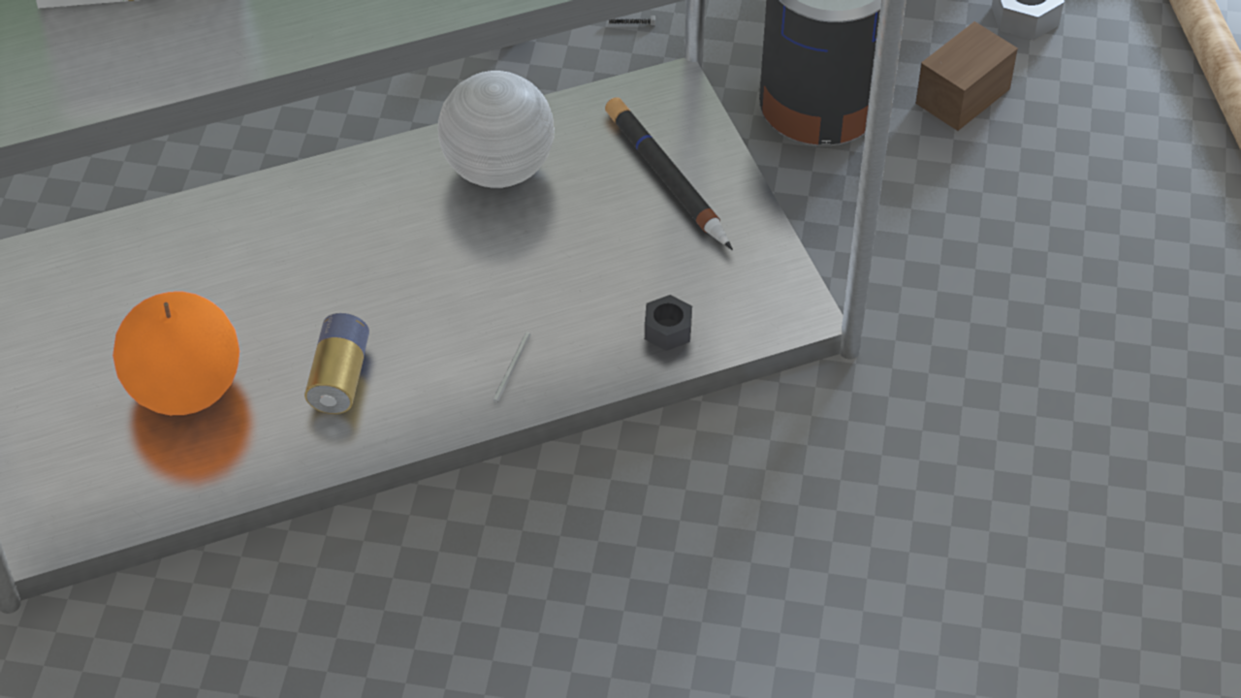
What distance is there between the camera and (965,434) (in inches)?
52.11

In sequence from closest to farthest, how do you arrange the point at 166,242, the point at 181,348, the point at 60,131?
the point at 60,131 < the point at 181,348 < the point at 166,242

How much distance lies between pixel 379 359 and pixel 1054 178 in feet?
1.38

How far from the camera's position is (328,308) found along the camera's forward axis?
4.441 ft

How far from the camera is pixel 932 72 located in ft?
4.77

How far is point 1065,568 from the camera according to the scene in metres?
1.27

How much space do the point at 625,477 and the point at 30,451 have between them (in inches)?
12.46

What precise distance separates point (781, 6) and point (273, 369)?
0.35 m

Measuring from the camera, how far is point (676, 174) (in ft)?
4.61

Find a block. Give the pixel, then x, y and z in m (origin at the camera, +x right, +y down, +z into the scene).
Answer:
(966,76), at (0.206, -0.163, 1.449)

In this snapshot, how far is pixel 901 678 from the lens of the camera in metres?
1.23

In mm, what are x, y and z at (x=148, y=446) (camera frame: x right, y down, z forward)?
(-251, 52, 1293)

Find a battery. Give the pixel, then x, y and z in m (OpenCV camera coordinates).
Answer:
(336, 364), at (-0.151, 0.008, 1.296)

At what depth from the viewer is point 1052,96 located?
1.49m

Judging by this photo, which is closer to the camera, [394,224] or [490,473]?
[490,473]

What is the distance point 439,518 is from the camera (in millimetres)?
1286

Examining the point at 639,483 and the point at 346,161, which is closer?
the point at 639,483

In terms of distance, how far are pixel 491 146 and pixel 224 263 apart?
0.17 meters

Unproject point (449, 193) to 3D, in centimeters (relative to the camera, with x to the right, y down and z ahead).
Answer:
(-9.9, -9.0, 140.9)
